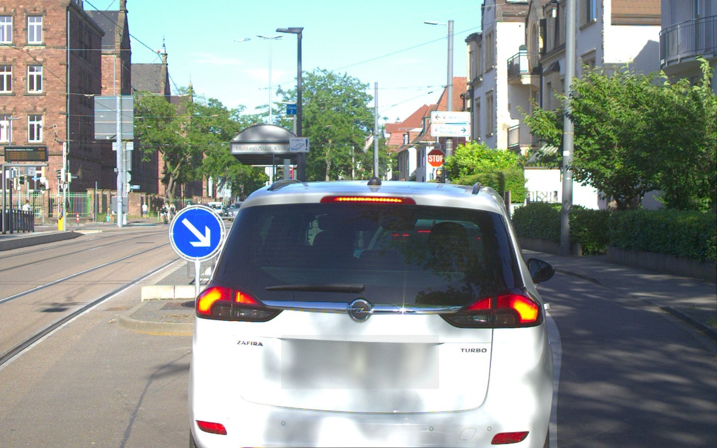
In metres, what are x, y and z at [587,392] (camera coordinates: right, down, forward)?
(1.94, 1.44, 10.73)

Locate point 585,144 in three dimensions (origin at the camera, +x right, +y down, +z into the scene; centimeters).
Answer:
(624, -202, 3476)

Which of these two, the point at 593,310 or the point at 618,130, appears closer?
the point at 593,310

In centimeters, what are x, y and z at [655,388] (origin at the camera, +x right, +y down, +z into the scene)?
(264, 148, 1127)

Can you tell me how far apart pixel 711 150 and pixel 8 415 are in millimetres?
22142

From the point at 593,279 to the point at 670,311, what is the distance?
763 cm

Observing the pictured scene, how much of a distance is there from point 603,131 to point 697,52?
5.85 meters

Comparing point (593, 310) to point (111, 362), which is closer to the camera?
point (111, 362)

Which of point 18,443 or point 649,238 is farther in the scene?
point 649,238

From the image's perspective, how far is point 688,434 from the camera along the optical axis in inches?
350

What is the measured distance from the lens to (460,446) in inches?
224

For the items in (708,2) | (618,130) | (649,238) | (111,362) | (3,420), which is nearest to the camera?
(3,420)

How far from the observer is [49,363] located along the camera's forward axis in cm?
1201

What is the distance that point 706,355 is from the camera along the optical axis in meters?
13.4

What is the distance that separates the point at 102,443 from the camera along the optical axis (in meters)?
8.03

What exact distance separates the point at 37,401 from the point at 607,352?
6410 mm

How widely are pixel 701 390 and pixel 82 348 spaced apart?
20.3 feet

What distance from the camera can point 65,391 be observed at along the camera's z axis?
10252 mm

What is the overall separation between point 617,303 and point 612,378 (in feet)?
28.8

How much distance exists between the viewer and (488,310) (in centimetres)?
574

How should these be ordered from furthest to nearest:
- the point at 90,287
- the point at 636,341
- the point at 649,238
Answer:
the point at 649,238 > the point at 90,287 > the point at 636,341

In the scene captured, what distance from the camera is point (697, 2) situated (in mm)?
38638

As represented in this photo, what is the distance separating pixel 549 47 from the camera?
6387cm
